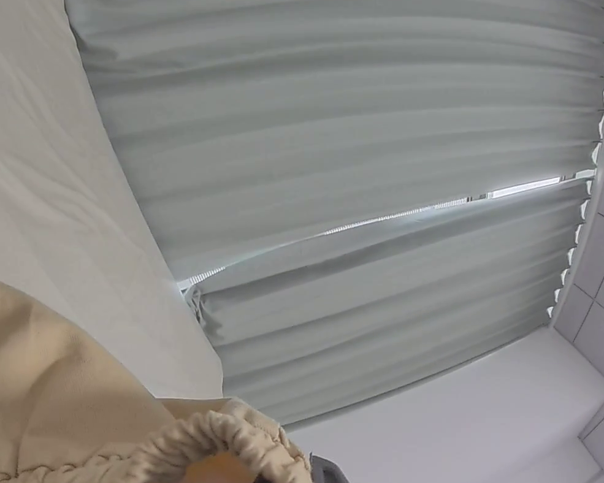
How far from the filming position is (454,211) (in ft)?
4.960

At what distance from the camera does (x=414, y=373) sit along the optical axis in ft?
6.539

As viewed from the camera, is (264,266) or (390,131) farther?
(264,266)

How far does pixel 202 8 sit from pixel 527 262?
216.9 centimetres

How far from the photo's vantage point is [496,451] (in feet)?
5.225

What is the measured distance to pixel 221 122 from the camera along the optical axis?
110.6 centimetres

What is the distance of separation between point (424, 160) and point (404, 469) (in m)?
1.809

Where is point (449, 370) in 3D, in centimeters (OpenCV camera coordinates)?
(110.0, 92.0, 209.5)

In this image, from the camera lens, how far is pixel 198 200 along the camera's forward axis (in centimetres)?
121.2

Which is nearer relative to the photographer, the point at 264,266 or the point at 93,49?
the point at 93,49

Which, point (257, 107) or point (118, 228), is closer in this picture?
point (118, 228)

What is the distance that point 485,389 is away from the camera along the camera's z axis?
1951 millimetres

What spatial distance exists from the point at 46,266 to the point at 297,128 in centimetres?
93.7

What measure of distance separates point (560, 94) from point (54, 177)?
2.108m

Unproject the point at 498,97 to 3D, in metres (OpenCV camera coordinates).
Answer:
(0.880, -0.680, 1.280)

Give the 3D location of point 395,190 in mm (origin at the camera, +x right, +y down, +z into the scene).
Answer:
(408, -231, 1387)

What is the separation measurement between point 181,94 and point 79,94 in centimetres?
33.7

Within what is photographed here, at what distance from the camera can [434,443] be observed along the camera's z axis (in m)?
1.725

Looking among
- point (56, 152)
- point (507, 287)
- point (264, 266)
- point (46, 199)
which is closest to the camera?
point (46, 199)

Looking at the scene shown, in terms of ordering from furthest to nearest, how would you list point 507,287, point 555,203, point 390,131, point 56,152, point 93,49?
1. point 507,287
2. point 555,203
3. point 390,131
4. point 93,49
5. point 56,152

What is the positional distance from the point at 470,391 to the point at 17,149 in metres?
2.608

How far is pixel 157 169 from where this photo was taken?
1.123 m

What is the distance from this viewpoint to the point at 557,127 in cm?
142.3
